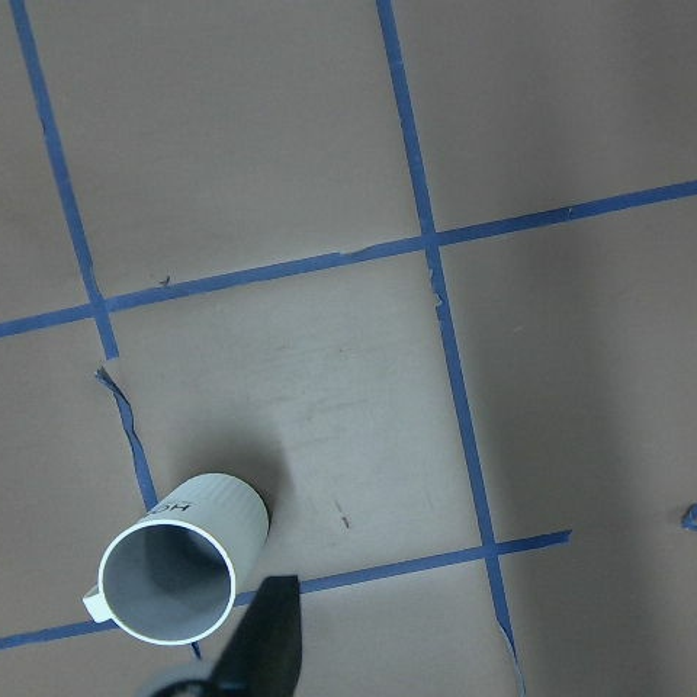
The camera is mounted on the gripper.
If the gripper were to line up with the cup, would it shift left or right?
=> Confirmed: left.
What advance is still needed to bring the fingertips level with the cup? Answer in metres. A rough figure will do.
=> Close to 0.30m.
